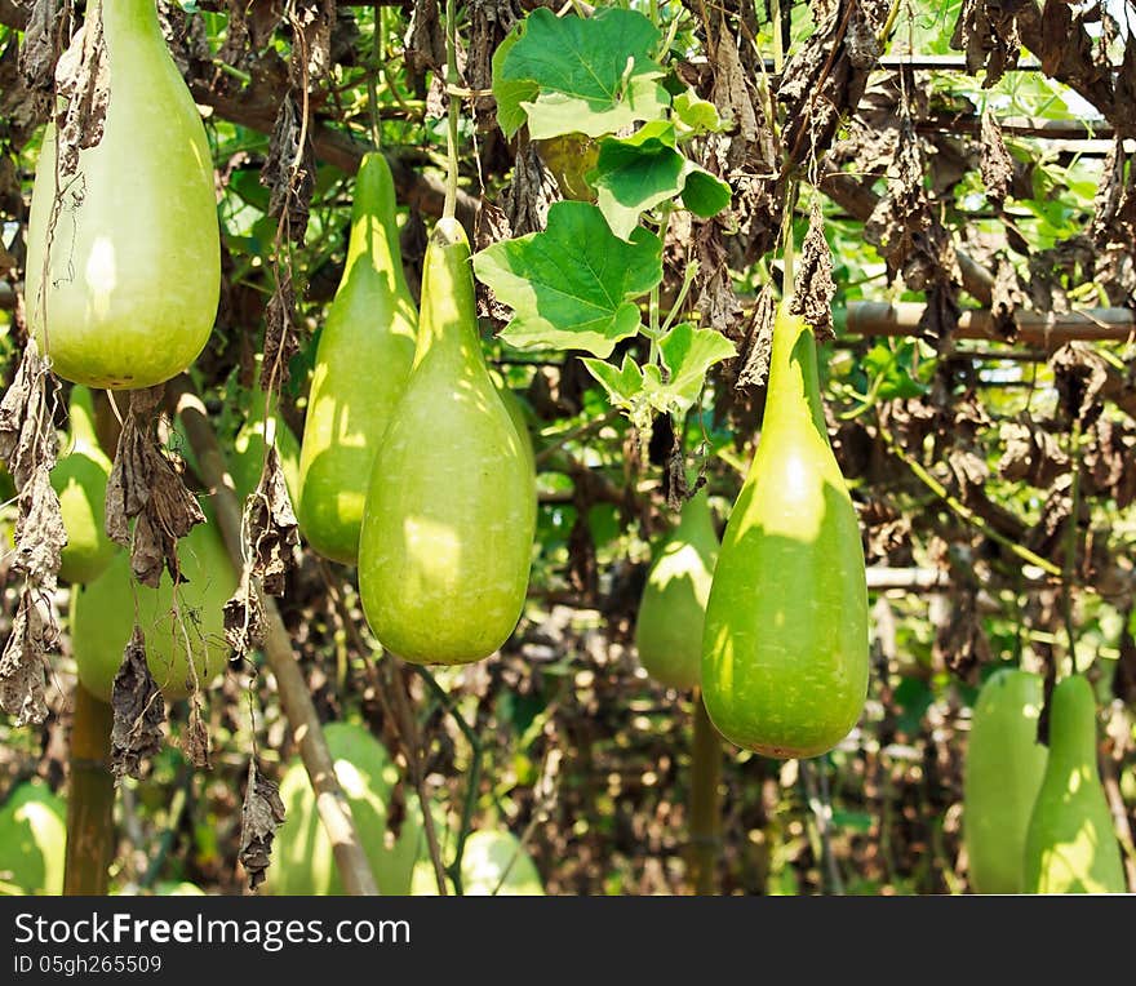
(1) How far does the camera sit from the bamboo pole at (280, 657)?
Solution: 208.7 cm from the camera.
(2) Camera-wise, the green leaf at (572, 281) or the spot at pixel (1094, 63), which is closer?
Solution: Closer: the green leaf at (572, 281)
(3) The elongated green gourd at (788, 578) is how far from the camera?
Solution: Roughly 152.9 cm.
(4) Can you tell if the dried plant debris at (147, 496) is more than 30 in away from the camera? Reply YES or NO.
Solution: YES.
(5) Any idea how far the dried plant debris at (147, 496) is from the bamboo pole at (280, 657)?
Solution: The distance is about 55.5 cm.
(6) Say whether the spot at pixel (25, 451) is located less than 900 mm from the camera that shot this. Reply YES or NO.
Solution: NO.
